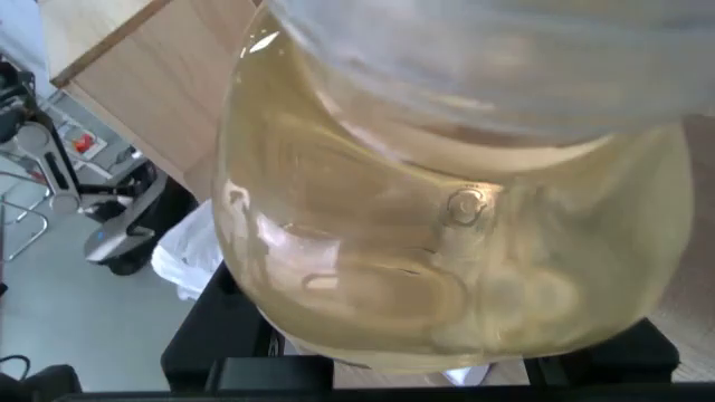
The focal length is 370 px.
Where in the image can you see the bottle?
(447, 223)

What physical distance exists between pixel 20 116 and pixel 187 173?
3.687 feet

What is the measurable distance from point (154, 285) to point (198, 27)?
146.7 cm

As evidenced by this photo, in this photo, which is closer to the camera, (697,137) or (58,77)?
(697,137)

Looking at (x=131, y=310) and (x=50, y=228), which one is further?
(x=50, y=228)

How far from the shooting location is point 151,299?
1686 millimetres

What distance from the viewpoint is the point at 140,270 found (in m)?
1.84

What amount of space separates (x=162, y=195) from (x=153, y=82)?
128.8 centimetres

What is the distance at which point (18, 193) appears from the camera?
277.4 centimetres

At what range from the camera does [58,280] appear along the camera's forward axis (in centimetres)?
206.3

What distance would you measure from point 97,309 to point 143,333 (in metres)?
0.40

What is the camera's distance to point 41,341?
1.78m

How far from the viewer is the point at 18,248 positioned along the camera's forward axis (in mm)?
2513

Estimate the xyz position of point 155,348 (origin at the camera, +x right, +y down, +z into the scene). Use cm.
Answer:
(-82.2, 61.7, 148.5)

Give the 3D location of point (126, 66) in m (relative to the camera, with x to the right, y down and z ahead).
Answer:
(-0.396, -0.229, 0.625)

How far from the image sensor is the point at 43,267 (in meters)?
2.22

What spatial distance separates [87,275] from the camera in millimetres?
1992

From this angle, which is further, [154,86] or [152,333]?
[152,333]
